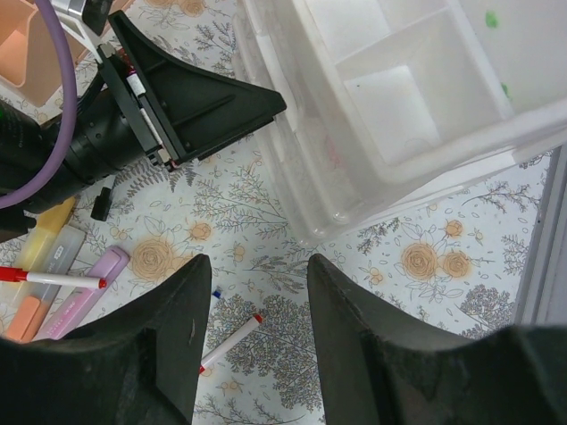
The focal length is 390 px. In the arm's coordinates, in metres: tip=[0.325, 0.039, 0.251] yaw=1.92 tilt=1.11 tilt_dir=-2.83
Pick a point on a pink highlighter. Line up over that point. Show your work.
Pink highlighter: at (71, 312)
Spot straight below the gripper: (244, 290)
Gap right in the image ≈ -0.161 m
Gap up in the image ≈ -0.022 m
Image right, in the arm's axes = (cos(yaw), sin(yaw)) = (cos(1.92), sin(1.92)) = (-0.342, 0.940)
Image up, in the arm's axes = (-sin(yaw), cos(yaw)) = (-0.940, -0.342)
Move = gap right × image right + gap up × image up = -0.161 × (-0.342, 0.940) + (-0.022) × (-0.940, -0.342) = (0.076, -0.144) m
Goal = tip + move = (0.325, 0.039) + (0.076, -0.144) = (0.401, -0.105) m
Length of the move = √(0.076² + (-0.144)²) = 0.163 m
Lined up already (within 0.02 m)? 0.163 ≥ 0.02, so no
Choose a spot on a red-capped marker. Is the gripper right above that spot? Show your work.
Red-capped marker: at (0, 273)
Spot straight below the gripper: (244, 290)
Gap right in the image ≈ -0.222 m
Gap up in the image ≈ 0.013 m
Image right, in the arm's axes = (cos(yaw), sin(yaw)) = (cos(1.92), sin(1.92)) = (-0.342, 0.940)
Image up, in the arm's axes = (-sin(yaw), cos(yaw)) = (-0.940, -0.342)
Move = gap right × image right + gap up × image up = -0.222 × (-0.342, 0.940) + 0.013 × (-0.940, -0.342) = (0.064, -0.213) m
Goal = tip + move = (0.325, 0.039) + (0.064, -0.213) = (0.389, -0.174) m
Length of the move = √(0.064² + (-0.213)²) = 0.222 m
Lined up (within 0.02 m)? 0.222 ≥ 0.02, so no
